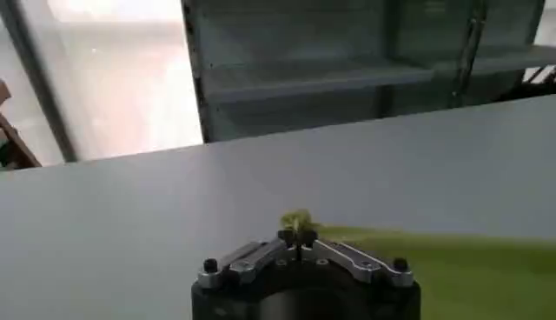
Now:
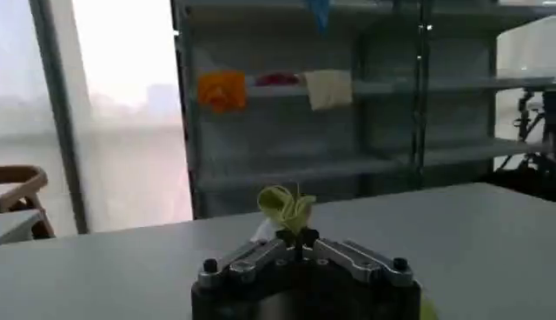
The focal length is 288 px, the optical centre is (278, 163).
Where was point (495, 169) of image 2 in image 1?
[523, 82]
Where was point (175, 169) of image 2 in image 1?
[168, 79]
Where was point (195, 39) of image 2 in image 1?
out of view
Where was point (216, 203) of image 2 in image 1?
[221, 120]
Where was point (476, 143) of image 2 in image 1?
[519, 50]
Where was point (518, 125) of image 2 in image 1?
out of view
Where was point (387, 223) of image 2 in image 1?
[502, 143]
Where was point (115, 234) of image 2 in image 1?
[121, 161]
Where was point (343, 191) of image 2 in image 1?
[361, 106]
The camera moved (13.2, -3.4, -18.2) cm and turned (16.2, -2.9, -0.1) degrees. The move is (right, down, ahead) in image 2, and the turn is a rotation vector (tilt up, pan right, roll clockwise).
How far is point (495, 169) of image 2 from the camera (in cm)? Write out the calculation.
Match in image 1: (523, 82)
Lens distortion: small
Without the rotation = (523, 82) rotated by (-16.2, 2.9, 0.1) degrees = (539, 164)
Parallax in x = 539 - 495 = 44 px
Pixels from centre = 539 - 278 = 261 px
Depth = (focal length * move right - pixels from centre * move ahead) / parallax = (288 * 13.2 - 261 * (-18.2)) / 44 = (3801.6 - (-4750.2)) / 44 = 8551.8 / 44 = 194.4 cm
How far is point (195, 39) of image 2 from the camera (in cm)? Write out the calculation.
Match in image 1: out of view, so can't triangulate
Estimated depth ≈ 140.3 cm
